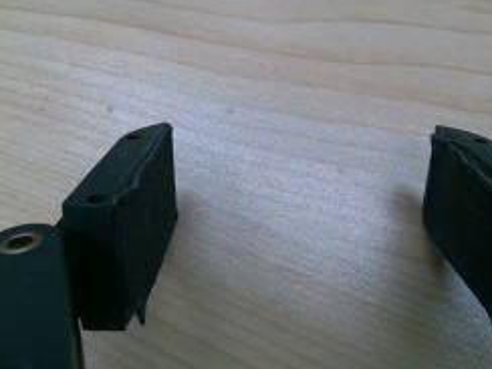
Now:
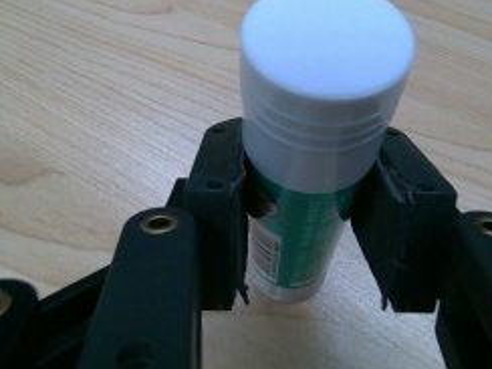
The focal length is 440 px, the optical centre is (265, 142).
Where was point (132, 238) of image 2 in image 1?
on the gripper
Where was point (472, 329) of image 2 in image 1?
on the gripper
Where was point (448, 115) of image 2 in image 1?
out of view
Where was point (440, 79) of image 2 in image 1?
out of view
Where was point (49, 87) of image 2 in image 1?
out of view
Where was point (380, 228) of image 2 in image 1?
on the gripper
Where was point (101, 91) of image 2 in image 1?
out of view
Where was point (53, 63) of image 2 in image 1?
out of view
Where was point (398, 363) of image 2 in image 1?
out of view
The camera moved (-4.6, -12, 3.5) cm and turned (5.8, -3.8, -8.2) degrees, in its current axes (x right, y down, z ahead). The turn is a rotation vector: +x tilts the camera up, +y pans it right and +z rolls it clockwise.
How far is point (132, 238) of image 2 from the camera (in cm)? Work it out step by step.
Match in image 1: it moves with the camera, so can't triangulate
Depth ≈ 6.6 cm
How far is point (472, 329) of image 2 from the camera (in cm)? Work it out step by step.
Match in image 1: it moves with the camera, so can't triangulate
Depth ≈ 6.8 cm
